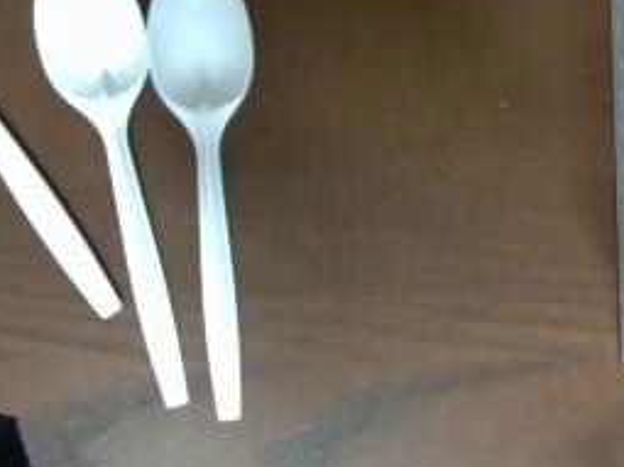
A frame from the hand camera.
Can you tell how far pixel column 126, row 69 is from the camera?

around 292 millimetres

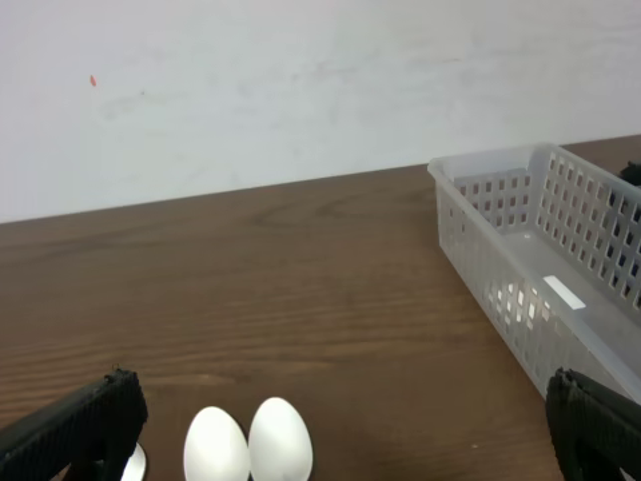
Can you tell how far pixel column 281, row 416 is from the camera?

around 273 millimetres

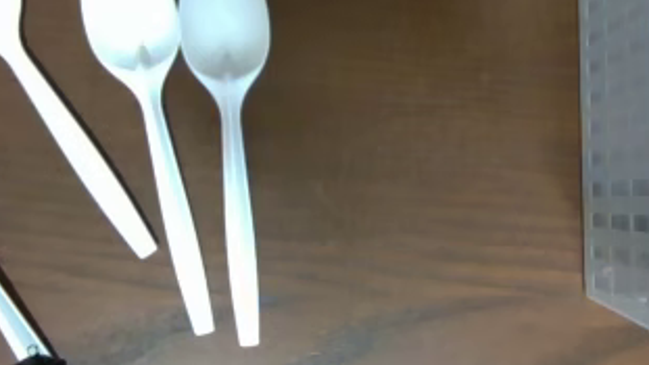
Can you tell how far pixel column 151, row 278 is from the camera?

around 293 millimetres

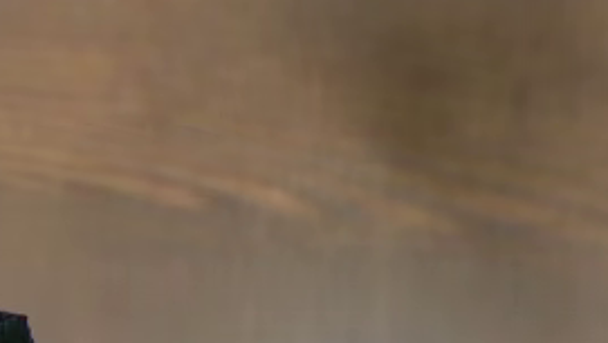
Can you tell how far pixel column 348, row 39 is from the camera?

around 401 millimetres

